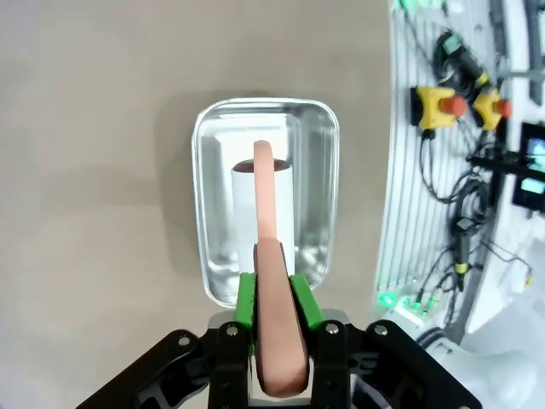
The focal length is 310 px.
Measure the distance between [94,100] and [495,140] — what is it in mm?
890

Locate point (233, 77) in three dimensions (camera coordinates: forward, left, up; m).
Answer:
(0.274, 0.036, 0.125)

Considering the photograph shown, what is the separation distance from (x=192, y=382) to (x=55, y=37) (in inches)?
11.54

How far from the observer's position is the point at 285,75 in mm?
292

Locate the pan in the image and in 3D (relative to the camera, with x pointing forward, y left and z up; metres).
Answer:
[213, 153], at (0.289, 0.056, 0.053)

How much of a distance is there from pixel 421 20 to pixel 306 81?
419mm

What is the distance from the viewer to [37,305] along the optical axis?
26.0 cm

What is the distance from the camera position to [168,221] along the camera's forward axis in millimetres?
293

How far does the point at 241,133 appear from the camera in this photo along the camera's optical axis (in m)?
0.29

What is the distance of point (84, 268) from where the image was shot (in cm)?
27.2

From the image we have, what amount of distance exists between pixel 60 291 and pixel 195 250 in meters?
0.16

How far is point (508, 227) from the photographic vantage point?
30.11 inches

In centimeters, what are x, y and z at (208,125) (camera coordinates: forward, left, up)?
(27.6, 5.9, 7.7)

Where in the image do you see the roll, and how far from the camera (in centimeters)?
(242, 204), 21.5 centimeters

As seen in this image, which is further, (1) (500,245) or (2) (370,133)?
(1) (500,245)

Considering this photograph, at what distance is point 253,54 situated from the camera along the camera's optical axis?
274 mm

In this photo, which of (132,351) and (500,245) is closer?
(132,351)

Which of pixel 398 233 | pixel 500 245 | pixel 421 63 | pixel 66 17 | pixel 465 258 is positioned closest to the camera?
pixel 66 17

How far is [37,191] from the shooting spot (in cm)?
23.4

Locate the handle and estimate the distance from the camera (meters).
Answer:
(266, 197), 0.178 meters
